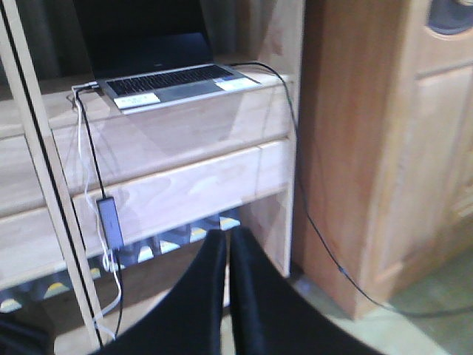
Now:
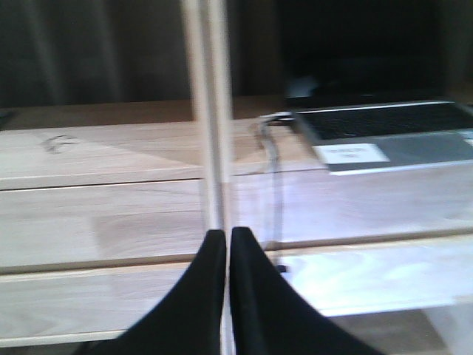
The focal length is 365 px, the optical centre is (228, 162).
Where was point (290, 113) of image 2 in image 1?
[97, 82]
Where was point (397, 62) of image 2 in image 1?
[174, 40]
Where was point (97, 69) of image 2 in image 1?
out of view
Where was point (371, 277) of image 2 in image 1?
[180, 194]
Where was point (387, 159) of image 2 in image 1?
[161, 100]
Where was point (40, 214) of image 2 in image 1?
out of view
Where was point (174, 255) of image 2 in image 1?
[15, 205]
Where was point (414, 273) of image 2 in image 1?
[209, 185]
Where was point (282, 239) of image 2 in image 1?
[105, 176]
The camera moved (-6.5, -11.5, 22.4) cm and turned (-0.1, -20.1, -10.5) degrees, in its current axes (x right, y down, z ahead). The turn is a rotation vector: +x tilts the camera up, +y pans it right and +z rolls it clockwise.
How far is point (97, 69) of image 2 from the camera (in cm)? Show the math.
Match in image 1: out of view, so can't triangulate
Depth ≈ 78.6 cm
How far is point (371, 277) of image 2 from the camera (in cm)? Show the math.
Match in image 1: (180, 194)
Lens distortion: small
Corrected for the turn = (180, 194) rotated by (0.1, 20.1, 10.5) degrees = (304, 196)
Shift in y = 196 - 277 = -81 px
Pixels from centre = 196 - 162 = 34 px
Depth = (focal length * move down - pixels from centre * move ahead) / shift = (365 * (-11.5) - 34 * 22.4) / (-81) = (-4197.5 - 761.6) / (-81) = -4959.1 / (-81) = 61.2 cm
